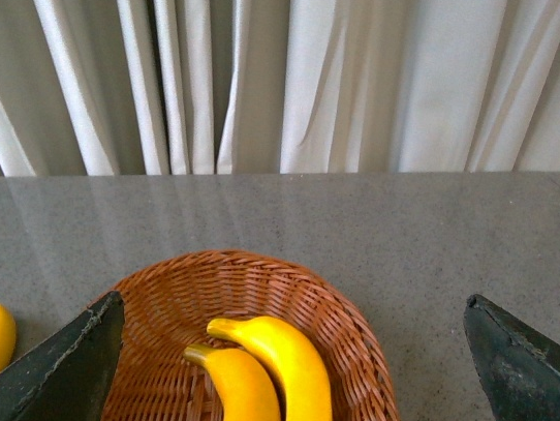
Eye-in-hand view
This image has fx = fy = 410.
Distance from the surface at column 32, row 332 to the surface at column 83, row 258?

112 mm

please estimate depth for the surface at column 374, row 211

566 mm

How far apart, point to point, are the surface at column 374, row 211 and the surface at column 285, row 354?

311 mm

